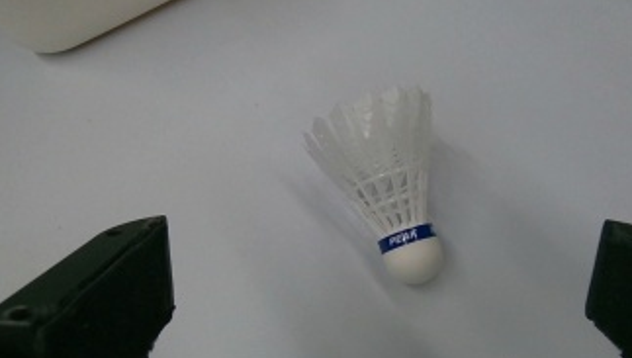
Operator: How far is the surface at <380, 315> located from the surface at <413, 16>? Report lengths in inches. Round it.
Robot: Around 8in, point to point.
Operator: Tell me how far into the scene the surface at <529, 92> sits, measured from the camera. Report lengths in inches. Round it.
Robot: It's about 9in away.
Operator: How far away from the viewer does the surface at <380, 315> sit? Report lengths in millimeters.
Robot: 181mm or so.
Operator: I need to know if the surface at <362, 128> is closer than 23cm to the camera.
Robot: Yes
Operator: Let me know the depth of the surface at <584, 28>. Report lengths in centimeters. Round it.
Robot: About 26cm.
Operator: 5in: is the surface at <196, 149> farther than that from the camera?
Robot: Yes
